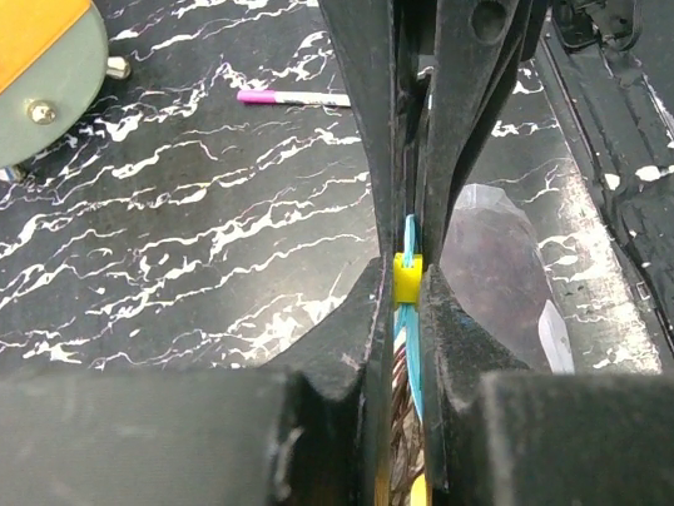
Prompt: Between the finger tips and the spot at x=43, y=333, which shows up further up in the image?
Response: the finger tips

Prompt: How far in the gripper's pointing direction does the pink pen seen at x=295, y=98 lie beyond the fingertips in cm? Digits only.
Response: 34

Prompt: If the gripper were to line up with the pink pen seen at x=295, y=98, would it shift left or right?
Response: left

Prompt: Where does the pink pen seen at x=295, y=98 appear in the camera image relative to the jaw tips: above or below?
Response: above

